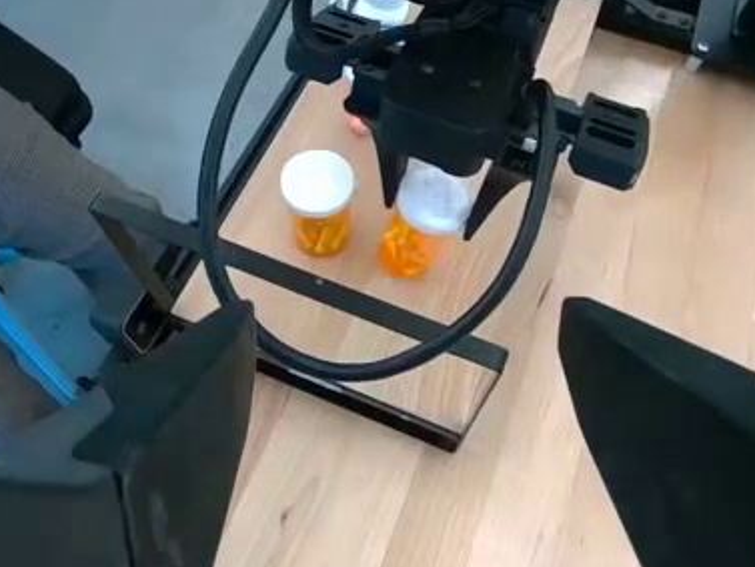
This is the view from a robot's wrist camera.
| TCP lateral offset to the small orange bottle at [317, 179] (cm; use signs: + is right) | -3.8 |
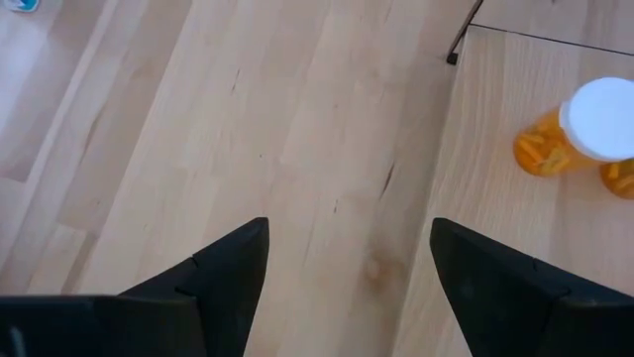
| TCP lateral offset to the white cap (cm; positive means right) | 13.8 |
